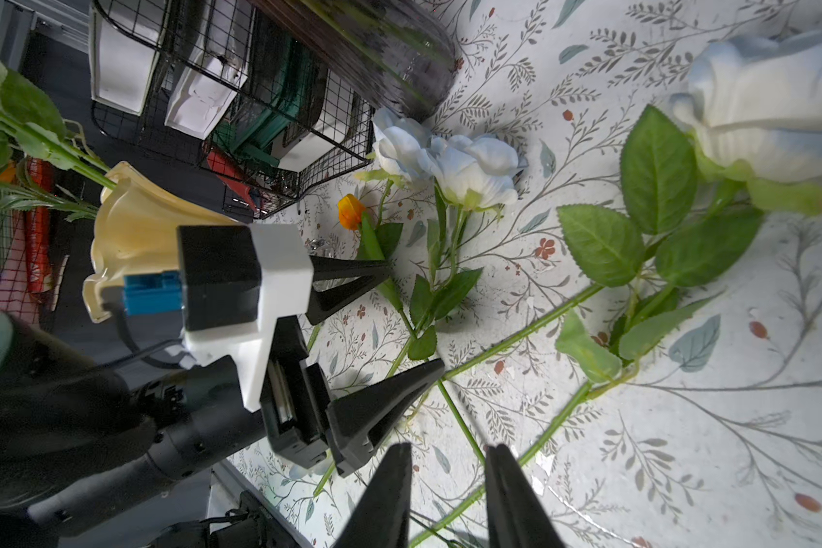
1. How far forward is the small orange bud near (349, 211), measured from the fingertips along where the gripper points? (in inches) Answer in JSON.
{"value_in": 12.6}
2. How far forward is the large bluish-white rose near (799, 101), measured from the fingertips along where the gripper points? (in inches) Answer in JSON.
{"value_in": 3.1}
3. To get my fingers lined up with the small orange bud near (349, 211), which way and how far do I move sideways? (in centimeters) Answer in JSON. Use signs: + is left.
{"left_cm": 12.5}
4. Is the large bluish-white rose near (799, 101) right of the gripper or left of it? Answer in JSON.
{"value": "right"}
